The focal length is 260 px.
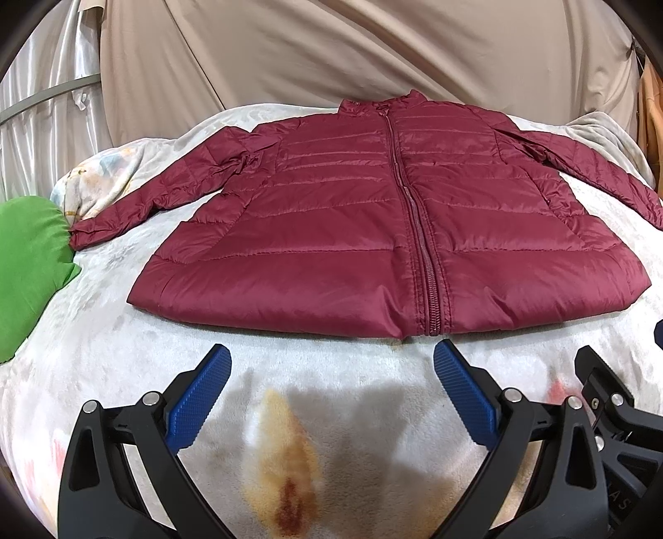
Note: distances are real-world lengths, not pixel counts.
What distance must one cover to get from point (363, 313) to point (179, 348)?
13.1cm

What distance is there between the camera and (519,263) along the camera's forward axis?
130 millimetres

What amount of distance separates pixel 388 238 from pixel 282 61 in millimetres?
553

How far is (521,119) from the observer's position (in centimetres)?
42.7

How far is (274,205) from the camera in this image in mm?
238

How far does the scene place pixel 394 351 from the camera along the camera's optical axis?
13.5 centimetres

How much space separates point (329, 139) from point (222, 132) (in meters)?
0.229

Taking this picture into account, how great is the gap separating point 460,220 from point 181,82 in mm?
730

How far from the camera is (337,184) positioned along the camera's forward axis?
0.824 ft

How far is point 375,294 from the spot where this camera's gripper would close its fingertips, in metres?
0.032

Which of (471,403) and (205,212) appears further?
(205,212)

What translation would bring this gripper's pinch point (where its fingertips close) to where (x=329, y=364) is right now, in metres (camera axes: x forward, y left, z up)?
(0.005, 0.002, -0.017)

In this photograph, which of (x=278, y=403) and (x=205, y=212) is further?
(x=205, y=212)

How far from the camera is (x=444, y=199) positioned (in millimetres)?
204

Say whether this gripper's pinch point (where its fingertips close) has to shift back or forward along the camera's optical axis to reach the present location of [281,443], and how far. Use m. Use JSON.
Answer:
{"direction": "back", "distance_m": 0.028}

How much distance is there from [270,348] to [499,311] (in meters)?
0.133

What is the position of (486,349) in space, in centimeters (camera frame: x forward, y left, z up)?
(12.3, -8.9, -4.6)

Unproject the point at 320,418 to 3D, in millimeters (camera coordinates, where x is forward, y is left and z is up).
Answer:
(112, 6, -73)

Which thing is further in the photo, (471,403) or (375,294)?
(375,294)

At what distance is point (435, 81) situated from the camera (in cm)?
43.6

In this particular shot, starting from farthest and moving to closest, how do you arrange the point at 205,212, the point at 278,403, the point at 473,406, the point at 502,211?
the point at 205,212 → the point at 502,211 → the point at 278,403 → the point at 473,406

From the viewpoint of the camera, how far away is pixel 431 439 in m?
0.094

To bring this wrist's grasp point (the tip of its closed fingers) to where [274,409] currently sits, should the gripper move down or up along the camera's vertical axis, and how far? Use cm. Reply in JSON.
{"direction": "down", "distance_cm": 3.8}

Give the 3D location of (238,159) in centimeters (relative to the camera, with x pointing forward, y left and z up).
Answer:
(40.6, 16.7, 19.7)

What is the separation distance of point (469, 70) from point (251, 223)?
1.956 ft

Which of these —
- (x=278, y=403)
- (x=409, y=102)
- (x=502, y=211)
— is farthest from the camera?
(x=409, y=102)

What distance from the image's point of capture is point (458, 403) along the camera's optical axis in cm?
8.0
